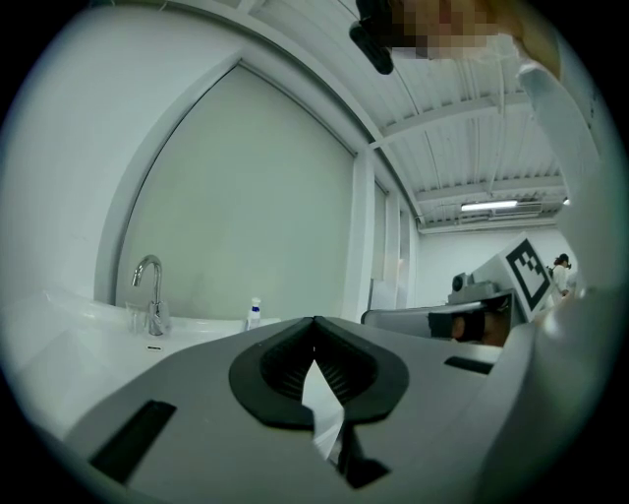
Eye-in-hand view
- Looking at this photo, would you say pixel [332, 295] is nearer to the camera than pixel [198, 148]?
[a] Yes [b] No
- b
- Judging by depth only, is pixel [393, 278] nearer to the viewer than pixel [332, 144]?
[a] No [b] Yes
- a
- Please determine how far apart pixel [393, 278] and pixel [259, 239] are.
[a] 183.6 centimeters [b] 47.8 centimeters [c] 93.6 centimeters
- a
